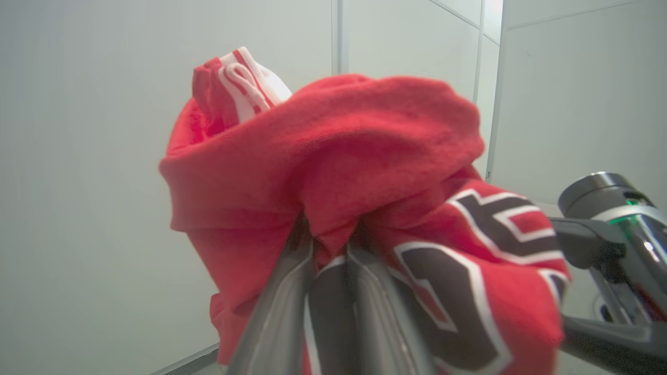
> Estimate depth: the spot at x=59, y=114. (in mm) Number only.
418
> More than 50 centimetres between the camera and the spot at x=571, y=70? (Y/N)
Y
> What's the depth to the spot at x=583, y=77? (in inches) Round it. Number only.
39
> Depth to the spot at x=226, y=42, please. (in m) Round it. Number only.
0.58
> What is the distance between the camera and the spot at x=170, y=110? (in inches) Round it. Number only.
21
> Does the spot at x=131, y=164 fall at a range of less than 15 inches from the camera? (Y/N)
N
